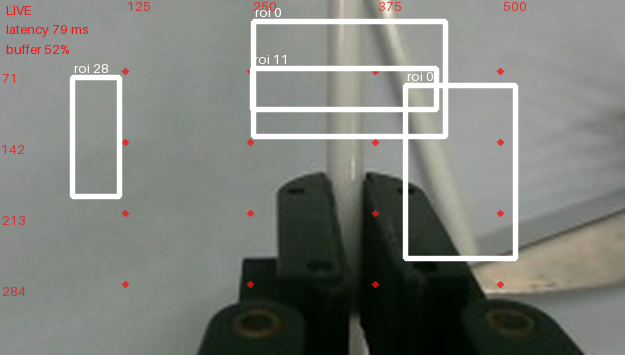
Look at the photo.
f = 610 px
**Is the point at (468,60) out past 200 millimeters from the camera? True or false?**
false

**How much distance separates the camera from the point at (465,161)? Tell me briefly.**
151 millimeters.

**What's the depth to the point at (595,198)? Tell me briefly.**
About 154 millimeters from the camera.

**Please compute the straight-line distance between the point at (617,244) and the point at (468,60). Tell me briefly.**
Best guess: 56 millimeters.

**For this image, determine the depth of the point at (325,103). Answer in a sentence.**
It's roughly 149 millimeters from the lens.

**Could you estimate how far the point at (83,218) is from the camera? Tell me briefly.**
Estimated at 140 millimeters.

